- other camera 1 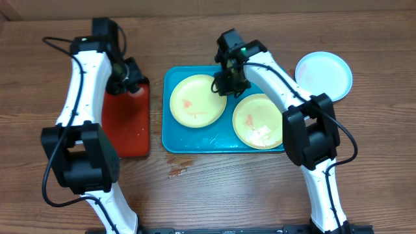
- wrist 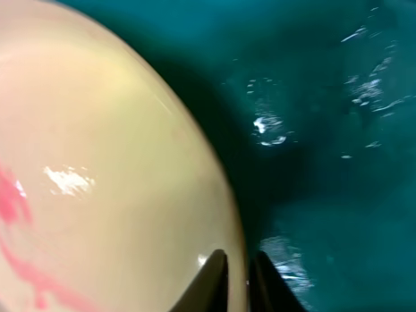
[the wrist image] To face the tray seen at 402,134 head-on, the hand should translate 58 mm to the right and 37 mm up.
